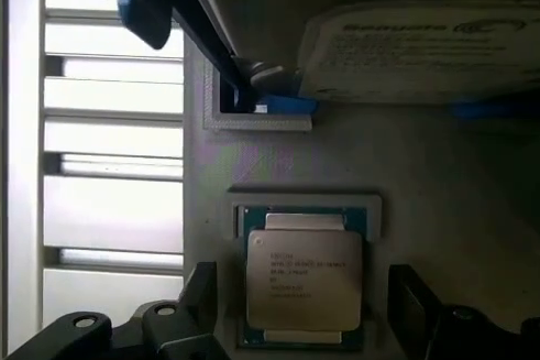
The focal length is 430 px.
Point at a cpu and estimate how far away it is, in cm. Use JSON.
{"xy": [306, 280], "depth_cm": 15.8}
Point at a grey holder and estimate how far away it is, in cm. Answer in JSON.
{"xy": [306, 202], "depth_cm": 16.1}
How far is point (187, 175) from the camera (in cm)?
17.1
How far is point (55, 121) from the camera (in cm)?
17.8
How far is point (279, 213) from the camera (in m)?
0.16
